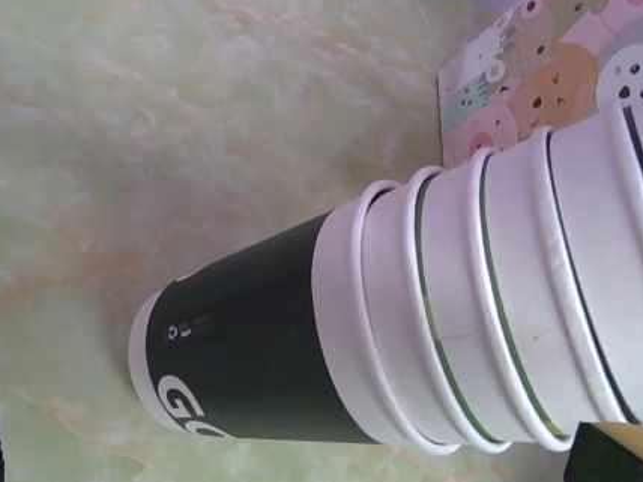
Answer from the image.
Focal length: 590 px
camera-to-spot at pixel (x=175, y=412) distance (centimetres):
22
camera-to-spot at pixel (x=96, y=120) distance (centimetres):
28
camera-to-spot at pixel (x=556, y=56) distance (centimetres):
37
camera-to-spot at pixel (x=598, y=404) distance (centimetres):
14
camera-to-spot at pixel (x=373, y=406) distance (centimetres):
16
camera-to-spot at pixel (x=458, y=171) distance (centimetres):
16
